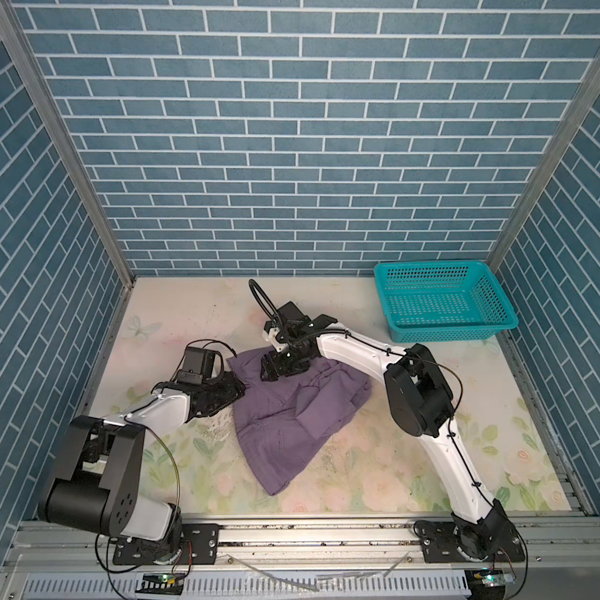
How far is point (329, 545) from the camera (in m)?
0.765
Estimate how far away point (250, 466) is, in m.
0.823
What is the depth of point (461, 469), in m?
0.631
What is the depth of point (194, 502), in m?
0.809
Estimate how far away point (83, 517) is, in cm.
43.1
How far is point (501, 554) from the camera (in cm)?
74.2
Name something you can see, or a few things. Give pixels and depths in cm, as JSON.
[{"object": "white vented cable duct", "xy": [87, 588], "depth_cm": 71.1}]
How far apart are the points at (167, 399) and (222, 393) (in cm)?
22.0
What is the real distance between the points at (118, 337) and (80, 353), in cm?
11.4
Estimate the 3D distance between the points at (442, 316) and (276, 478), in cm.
68.4
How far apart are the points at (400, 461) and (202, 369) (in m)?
0.500
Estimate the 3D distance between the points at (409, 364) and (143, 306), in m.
0.854
